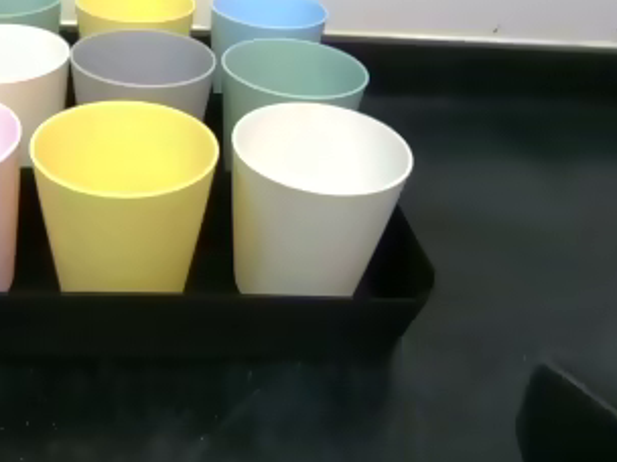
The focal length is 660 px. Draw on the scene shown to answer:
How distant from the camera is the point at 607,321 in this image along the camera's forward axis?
0.36 meters

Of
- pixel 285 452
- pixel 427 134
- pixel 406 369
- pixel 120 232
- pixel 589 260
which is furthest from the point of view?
pixel 427 134

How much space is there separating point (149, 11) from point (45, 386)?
10.92 inches

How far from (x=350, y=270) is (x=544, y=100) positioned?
338 millimetres

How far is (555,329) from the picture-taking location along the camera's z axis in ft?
1.15

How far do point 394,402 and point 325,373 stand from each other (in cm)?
3.0

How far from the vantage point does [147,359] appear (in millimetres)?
285

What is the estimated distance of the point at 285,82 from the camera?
0.39 meters

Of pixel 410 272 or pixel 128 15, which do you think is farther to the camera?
pixel 128 15

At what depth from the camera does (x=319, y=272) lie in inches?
11.07

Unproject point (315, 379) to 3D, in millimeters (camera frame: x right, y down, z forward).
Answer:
(1, 64, 296)

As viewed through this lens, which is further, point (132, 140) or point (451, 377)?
point (451, 377)

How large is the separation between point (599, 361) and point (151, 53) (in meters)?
0.27

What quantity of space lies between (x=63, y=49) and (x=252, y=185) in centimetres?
15.2

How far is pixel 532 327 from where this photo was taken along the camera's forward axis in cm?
35.0

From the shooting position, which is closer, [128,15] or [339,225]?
[339,225]

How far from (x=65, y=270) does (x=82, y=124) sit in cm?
6.3

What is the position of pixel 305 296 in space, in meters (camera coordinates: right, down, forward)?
(-0.003, 0.026, 0.272)

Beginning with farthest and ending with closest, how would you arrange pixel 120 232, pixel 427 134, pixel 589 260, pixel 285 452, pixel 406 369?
1. pixel 427 134
2. pixel 589 260
3. pixel 406 369
4. pixel 285 452
5. pixel 120 232

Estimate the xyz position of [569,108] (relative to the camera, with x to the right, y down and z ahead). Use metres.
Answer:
(0.203, -0.100, 0.571)

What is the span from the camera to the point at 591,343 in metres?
0.35

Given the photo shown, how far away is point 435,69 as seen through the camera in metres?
0.52

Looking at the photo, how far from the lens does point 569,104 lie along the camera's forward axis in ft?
1.88
